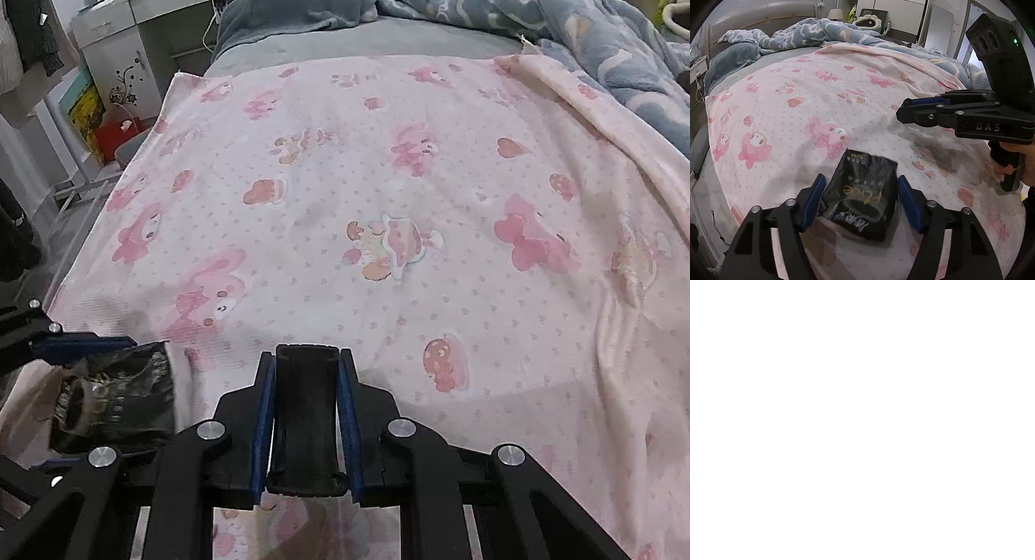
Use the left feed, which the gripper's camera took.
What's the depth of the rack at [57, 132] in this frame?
About 895 mm.

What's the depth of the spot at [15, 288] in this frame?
About 738 mm.

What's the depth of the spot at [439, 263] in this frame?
About 194 mm.

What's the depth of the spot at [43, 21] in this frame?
About 484 mm.

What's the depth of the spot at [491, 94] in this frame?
About 342 mm.

